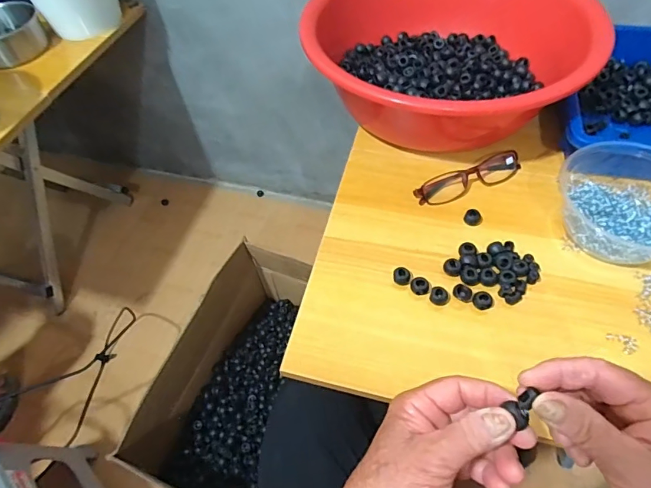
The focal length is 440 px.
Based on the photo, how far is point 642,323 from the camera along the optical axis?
404 millimetres

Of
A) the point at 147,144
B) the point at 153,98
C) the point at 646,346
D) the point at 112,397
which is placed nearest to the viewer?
the point at 646,346

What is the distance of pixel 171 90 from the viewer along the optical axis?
3.192 ft

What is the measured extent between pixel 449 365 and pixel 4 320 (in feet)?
3.37

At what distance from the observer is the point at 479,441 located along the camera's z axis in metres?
0.27

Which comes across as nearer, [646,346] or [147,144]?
[646,346]

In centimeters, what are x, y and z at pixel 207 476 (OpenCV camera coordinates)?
(-17.6, 34.6, 64.6)

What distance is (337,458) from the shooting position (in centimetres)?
39.3

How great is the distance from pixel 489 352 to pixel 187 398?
48.0cm

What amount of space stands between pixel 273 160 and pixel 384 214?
0.64m

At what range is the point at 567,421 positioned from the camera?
0.25 m

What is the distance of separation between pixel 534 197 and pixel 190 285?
0.78m

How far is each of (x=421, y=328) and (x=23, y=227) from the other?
1.12 m

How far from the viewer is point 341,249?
468 millimetres

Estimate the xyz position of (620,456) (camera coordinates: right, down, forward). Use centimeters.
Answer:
(15.6, 11.3, 23.7)

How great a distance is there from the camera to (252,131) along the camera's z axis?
1.01 metres

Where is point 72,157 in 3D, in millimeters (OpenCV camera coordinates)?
(-681, -234, 1152)

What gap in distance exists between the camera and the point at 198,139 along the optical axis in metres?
1.09

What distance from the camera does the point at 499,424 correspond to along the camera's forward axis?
26.9 centimetres

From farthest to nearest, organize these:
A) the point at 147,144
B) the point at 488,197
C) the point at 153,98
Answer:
the point at 147,144
the point at 153,98
the point at 488,197

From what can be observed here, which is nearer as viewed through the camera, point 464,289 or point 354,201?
point 464,289

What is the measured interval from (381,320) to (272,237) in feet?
2.24

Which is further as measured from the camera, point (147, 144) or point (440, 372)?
point (147, 144)
